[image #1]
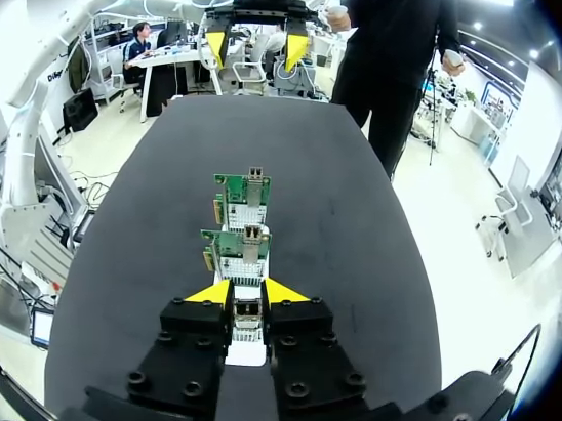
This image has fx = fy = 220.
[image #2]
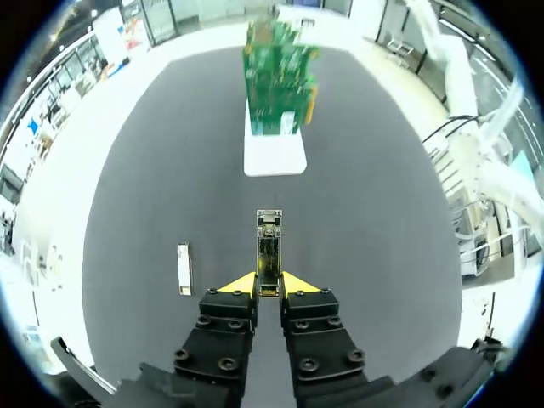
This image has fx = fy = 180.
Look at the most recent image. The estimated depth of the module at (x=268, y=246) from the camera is 12 cm.
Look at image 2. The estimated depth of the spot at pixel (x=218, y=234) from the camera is 20 cm.
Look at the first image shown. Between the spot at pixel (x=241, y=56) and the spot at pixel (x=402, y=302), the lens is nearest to the spot at pixel (x=402, y=302).
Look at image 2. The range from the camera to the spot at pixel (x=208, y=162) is 24 cm.
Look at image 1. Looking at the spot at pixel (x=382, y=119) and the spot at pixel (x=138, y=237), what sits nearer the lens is the spot at pixel (x=138, y=237).
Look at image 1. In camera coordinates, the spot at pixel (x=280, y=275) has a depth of 32 cm.
